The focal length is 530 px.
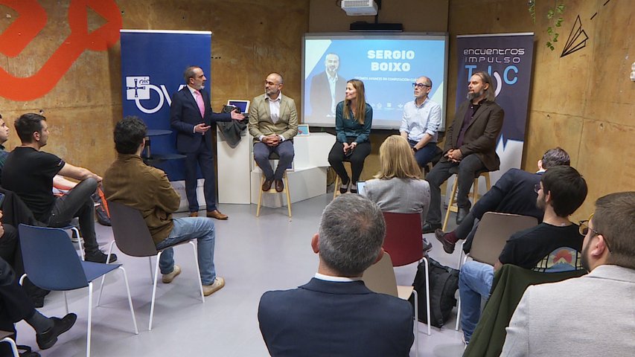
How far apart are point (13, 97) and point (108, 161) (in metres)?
1.22

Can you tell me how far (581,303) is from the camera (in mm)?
1327

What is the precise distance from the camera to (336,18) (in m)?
6.98

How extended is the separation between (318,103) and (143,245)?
405cm

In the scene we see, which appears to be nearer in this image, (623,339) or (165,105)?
(623,339)

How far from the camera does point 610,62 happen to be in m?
4.20

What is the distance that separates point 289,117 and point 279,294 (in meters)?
4.47

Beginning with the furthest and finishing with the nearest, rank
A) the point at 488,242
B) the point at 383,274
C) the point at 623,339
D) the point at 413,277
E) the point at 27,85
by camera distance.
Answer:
1. the point at 27,85
2. the point at 413,277
3. the point at 488,242
4. the point at 383,274
5. the point at 623,339

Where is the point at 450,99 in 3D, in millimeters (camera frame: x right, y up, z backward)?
(1681, 1000, -6715)

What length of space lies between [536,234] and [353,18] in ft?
17.2

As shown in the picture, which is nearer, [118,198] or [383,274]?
[383,274]

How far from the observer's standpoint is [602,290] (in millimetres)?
1338

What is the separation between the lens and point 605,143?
13.8ft

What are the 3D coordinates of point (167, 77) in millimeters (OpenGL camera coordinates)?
(-1601, 1074, -5668)

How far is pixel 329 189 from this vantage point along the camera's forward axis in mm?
7113

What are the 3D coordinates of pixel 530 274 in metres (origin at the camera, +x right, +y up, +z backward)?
(0.80, -0.36, -2.00)

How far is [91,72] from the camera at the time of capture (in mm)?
5562

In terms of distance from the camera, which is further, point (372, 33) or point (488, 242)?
point (372, 33)

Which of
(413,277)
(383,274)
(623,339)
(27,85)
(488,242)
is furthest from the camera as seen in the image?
(27,85)

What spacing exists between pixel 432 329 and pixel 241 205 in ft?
10.8

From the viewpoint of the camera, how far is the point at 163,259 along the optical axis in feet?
13.3

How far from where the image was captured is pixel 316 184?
6.64m

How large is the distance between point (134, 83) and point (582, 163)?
173 inches
